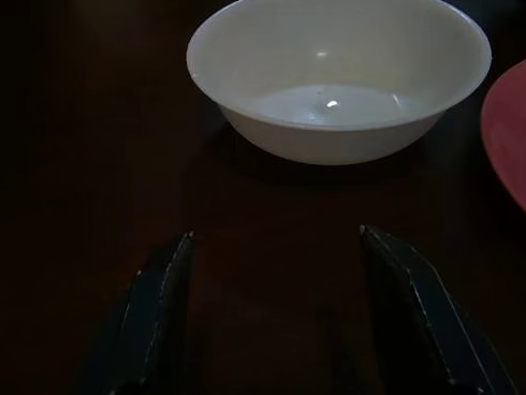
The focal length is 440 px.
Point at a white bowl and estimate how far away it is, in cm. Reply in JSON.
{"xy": [340, 66], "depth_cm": 27.9}
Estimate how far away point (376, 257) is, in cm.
9.8
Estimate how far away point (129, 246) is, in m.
0.215
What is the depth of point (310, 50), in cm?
28.0
